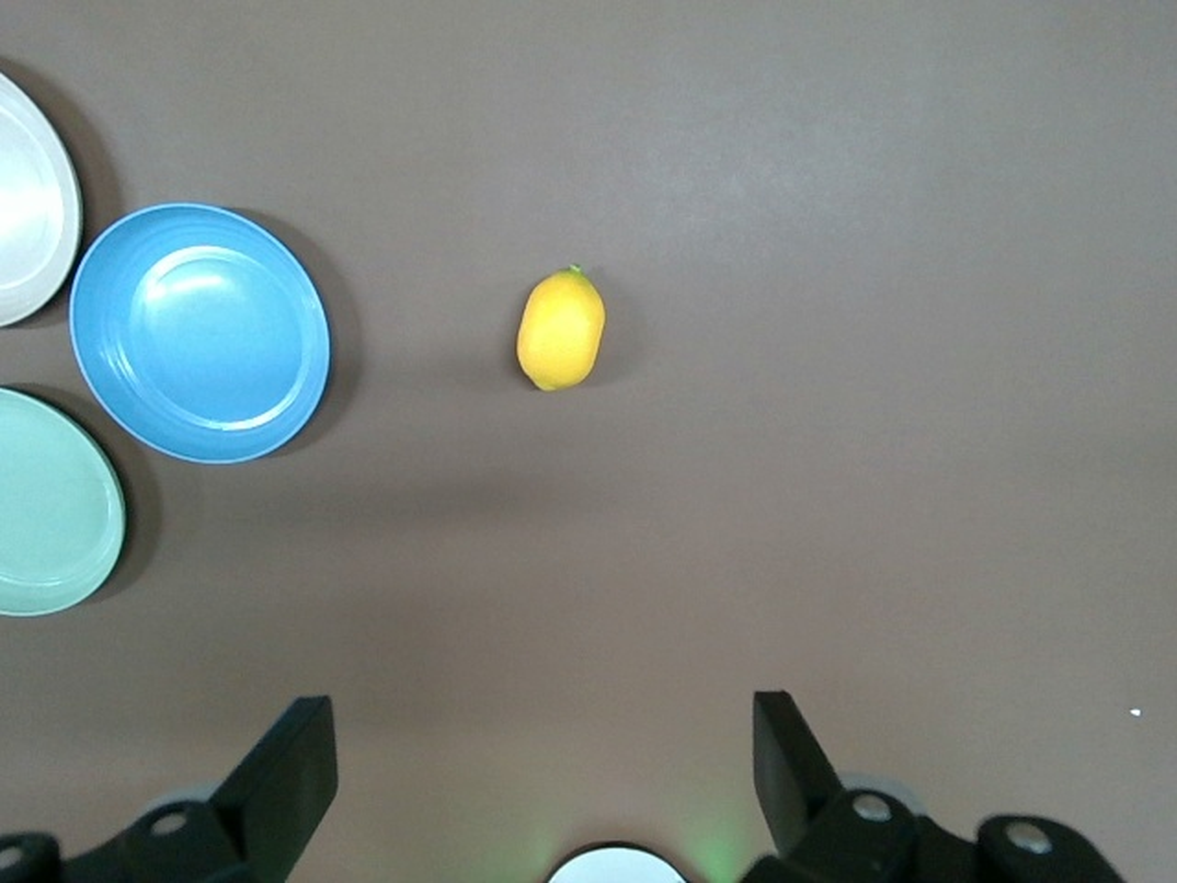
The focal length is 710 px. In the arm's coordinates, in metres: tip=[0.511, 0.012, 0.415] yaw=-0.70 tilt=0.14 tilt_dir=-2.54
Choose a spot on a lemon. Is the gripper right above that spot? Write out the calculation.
Lemon: at (561, 326)
Where the gripper would land: (593, 389)
Offset right in the picture ~ -0.020 m
Offset up in the picture ~ 0.055 m
Picture right, in the arm's axes = (cos(yaw), sin(yaw)) = (cos(-0.70), sin(-0.70)) = (0.765, -0.644)
Picture up, in the arm's axes = (-sin(yaw), cos(yaw)) = (0.644, 0.765)
Move = offset right * picture right + offset up * picture up = -0.020 * (0.765, -0.644) + 0.055 * (0.644, 0.765) = (0.020, 0.055) m
Target = tip + move = (0.511, 0.012) + (0.020, 0.055) = (0.531, 0.067) m
Distance to move = sqrt(0.020**2 + 0.055**2) = 0.059 m
Lined up (within 0.02 m)? 0.059 >= 0.02, so no
